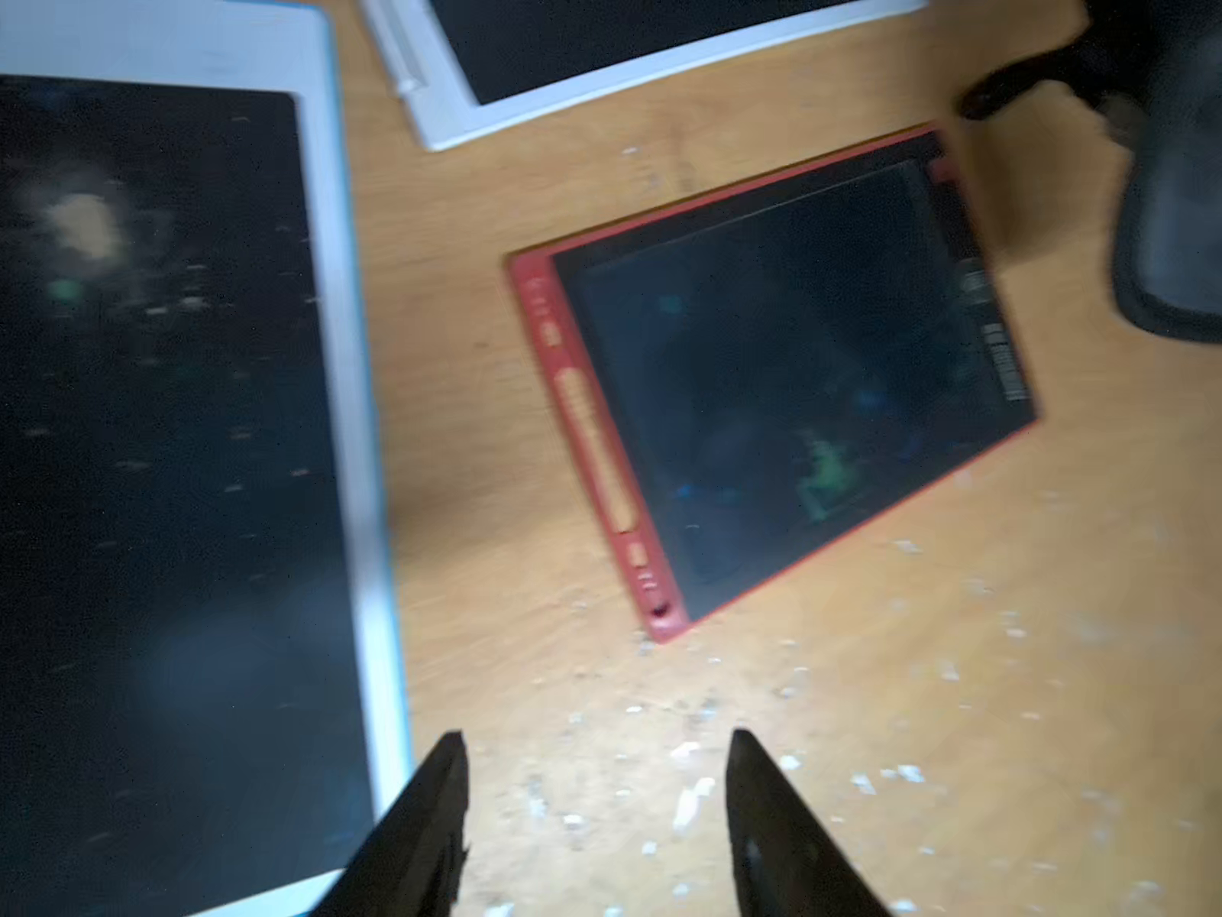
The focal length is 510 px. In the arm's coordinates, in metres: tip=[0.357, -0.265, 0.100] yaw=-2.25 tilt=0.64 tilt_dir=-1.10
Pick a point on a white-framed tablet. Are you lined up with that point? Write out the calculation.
White-framed tablet: at (127, 737)
Spot straight below the gripper: (511, 645)
Offset right in the picture ≈ -0.109 m
Offset up in the picture ≈ -0.016 m
Picture right, in the arm's axes = (cos(yaw), sin(yaw)) = (cos(-2.25), sin(-2.25)) = (-0.628, -0.778)
Picture up, in the arm's axes = (-sin(yaw), cos(yaw)) = (0.778, -0.628)
Move = offset right × picture right + offset up × picture up = -0.109 × (-0.628, -0.778) + (-0.016) × (0.778, -0.628) = (0.056, 0.095) m
Target = tip + move = (0.357, -0.265) + (0.056, 0.095) = (0.413, -0.170) m
Length of the move = √(0.056² + 0.095²) = 0.110 m
Lined up (within 0.02 m)? 0.110 ≥ 0.02, so no
